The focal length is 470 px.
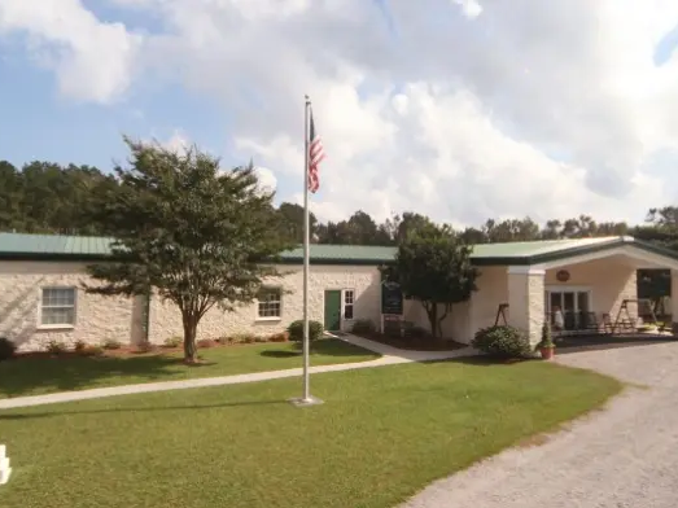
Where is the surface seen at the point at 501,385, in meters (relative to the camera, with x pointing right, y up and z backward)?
(4.54, -3.68, -13.19)

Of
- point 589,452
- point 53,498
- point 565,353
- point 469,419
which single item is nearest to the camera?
point 53,498

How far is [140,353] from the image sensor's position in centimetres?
1901

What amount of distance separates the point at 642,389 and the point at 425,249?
31.6 feet

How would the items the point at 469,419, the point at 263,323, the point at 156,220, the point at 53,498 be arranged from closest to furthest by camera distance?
the point at 53,498
the point at 469,419
the point at 156,220
the point at 263,323

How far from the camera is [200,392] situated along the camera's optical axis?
1276 centimetres

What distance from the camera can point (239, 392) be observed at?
500 inches

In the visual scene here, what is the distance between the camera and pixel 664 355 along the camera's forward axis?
1776 cm

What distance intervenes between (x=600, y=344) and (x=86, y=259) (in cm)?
2200

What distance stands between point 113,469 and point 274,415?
12.0ft

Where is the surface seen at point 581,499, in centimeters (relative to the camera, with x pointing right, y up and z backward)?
(336, -341, -651)

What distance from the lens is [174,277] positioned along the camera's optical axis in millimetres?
15200

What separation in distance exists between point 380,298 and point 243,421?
1594 cm

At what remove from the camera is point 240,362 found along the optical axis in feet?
55.7

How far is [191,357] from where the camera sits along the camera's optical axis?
1678 centimetres

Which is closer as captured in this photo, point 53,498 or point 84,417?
point 53,498

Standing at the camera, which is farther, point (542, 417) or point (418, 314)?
point (418, 314)

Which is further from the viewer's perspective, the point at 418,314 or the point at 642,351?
the point at 418,314

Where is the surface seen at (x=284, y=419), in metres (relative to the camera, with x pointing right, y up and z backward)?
(-1.16, -3.54, -10.19)

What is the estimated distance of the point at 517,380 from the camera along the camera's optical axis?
13875 millimetres

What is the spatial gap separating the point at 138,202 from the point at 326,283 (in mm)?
11392

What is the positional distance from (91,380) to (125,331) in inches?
240

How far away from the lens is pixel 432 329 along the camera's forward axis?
22442mm
